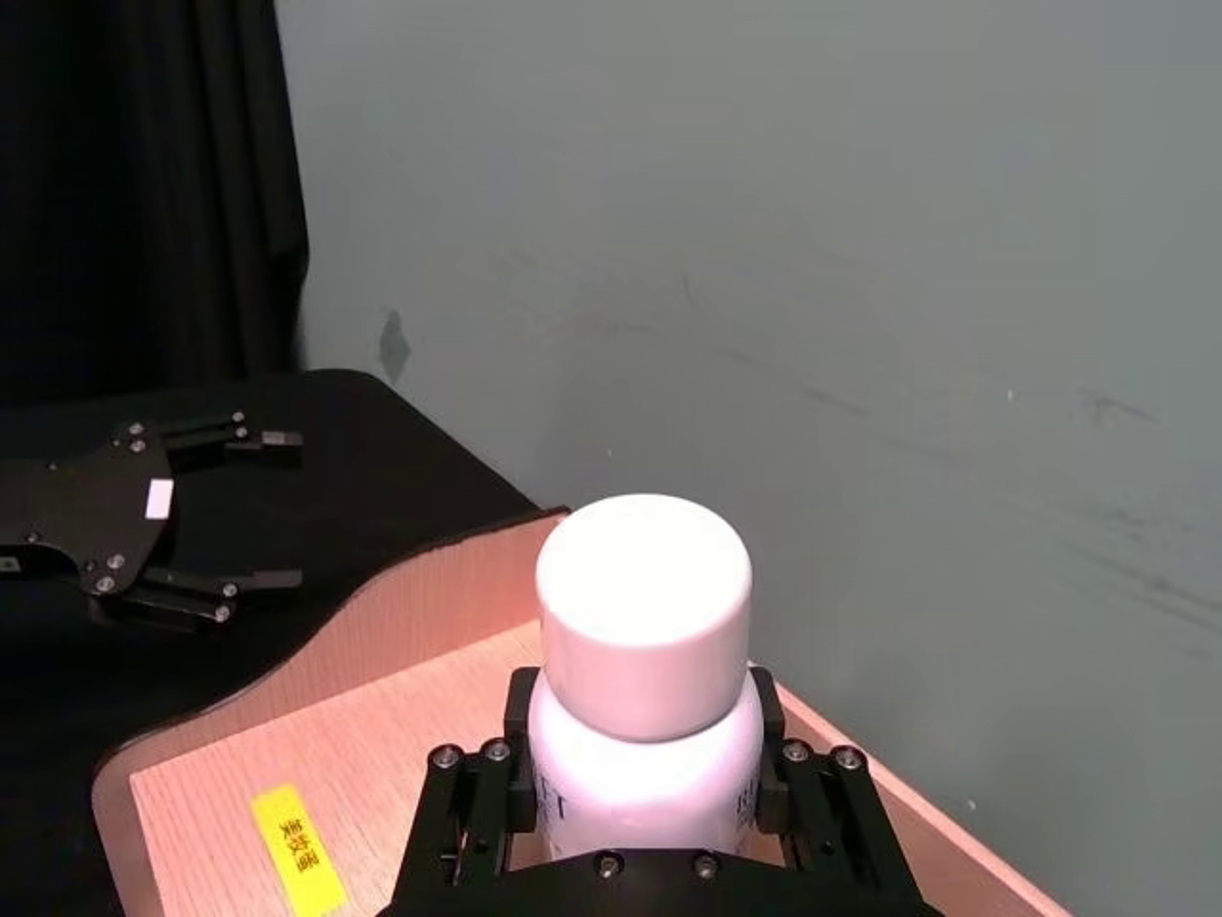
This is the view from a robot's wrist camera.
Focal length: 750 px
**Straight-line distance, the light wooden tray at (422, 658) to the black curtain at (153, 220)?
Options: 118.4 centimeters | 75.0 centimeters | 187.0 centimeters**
75.0 centimeters

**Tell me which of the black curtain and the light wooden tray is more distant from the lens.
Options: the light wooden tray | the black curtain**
the black curtain

